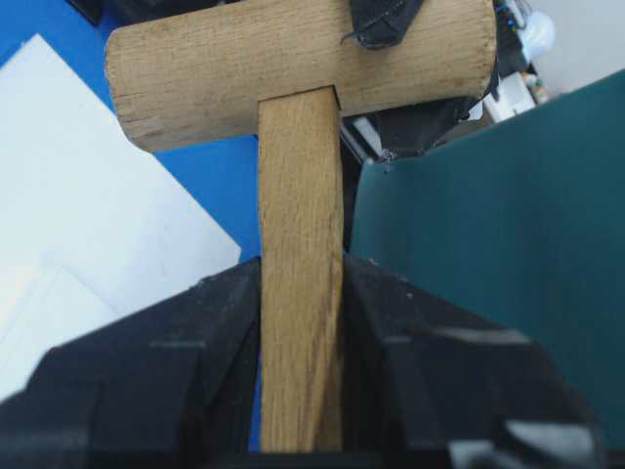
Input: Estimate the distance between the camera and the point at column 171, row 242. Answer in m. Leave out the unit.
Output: 0.487
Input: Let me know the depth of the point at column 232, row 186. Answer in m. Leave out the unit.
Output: 0.599
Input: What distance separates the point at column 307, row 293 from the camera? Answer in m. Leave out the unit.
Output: 0.130
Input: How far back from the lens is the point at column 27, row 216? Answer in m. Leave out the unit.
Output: 0.382
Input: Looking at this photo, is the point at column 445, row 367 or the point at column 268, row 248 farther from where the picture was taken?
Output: point at column 268, row 248
